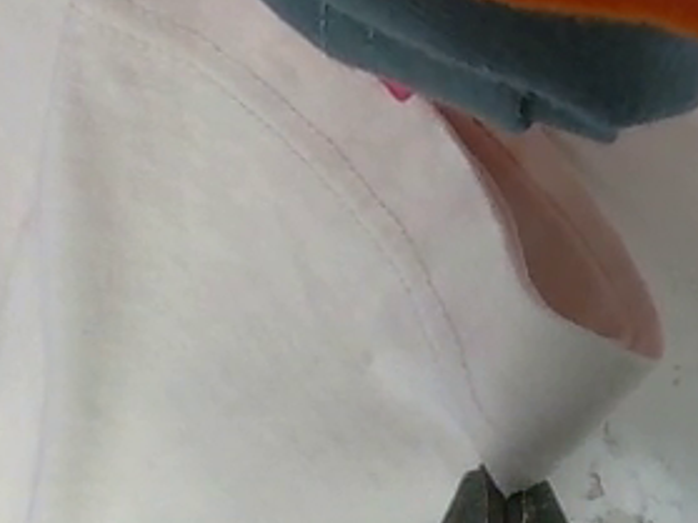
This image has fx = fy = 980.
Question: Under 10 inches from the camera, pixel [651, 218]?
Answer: Yes.

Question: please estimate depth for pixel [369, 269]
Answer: Its depth is about 7.5 inches.

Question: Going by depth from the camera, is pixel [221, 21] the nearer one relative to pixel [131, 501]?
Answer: Yes.

